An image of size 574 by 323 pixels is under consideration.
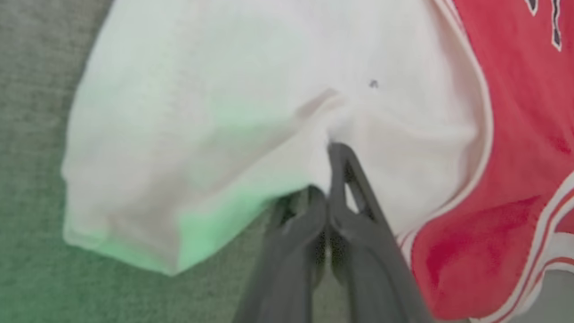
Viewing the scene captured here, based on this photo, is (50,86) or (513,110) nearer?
(50,86)

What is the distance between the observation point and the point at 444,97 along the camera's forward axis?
14.6 centimetres

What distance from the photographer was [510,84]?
18.6 centimetres

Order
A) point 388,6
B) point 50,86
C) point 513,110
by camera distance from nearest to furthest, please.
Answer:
point 50,86
point 388,6
point 513,110

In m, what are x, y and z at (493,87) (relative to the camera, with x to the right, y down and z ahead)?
(0.085, -0.030, 0.171)

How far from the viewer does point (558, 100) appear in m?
0.215

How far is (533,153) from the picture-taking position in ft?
0.634

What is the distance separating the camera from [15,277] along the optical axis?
9.5 centimetres

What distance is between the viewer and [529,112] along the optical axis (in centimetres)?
19.7

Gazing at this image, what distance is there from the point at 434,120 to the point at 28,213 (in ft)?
0.377

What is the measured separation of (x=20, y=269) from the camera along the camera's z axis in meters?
0.095

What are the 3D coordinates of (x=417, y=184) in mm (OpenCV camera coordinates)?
(44, 8, 148)

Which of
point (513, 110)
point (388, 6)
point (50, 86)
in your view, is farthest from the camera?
point (513, 110)

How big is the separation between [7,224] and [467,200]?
14.4 cm

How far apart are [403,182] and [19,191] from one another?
0.104 m

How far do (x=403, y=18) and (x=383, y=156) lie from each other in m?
0.046

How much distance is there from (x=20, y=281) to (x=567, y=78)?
257 mm

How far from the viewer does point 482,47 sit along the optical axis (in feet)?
0.557

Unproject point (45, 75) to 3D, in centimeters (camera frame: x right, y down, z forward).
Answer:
(-4.8, -1.7, 8.9)

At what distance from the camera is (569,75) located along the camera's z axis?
23.0 centimetres
